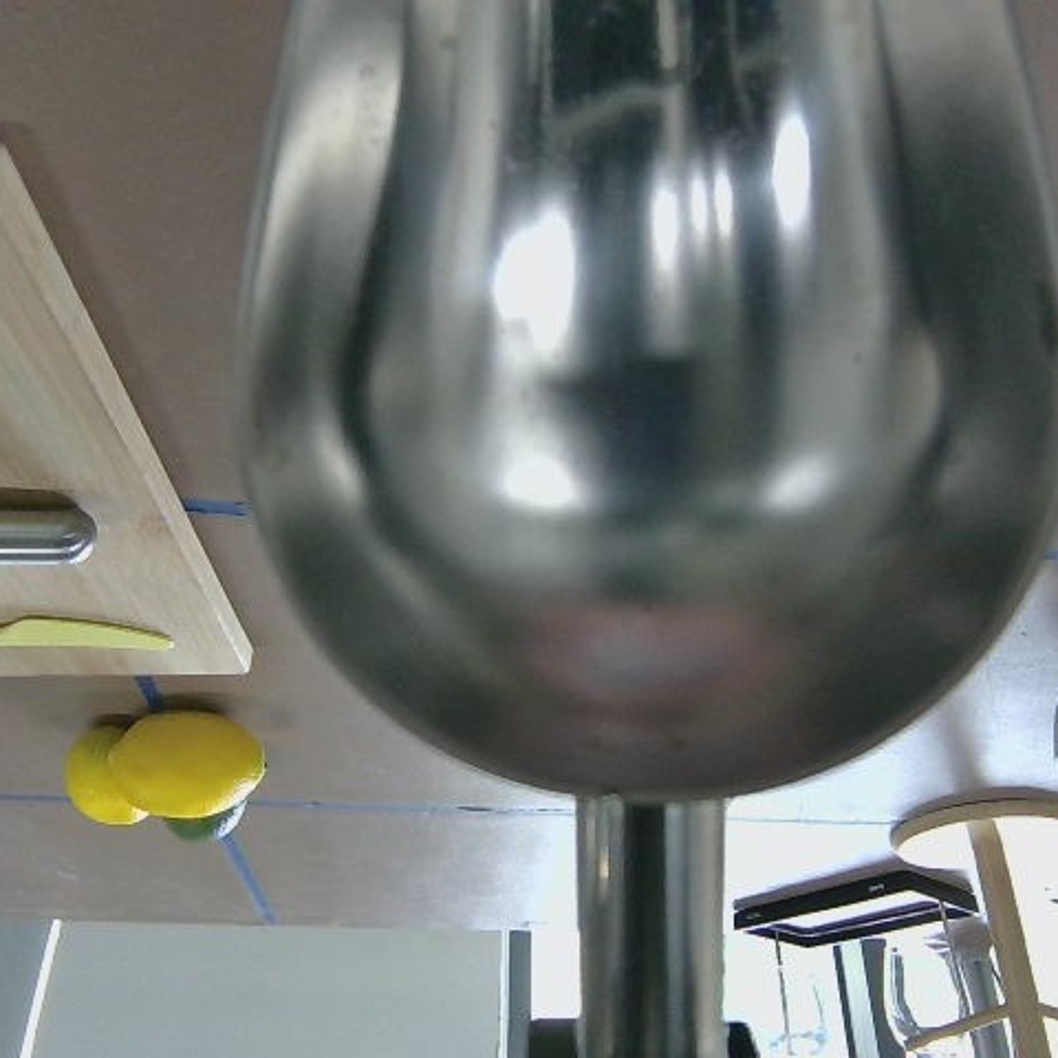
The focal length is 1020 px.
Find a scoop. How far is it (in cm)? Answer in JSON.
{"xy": [655, 373], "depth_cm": 8.7}
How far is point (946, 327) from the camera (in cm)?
9.7
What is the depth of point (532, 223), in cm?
8.4
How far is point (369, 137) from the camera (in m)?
0.090
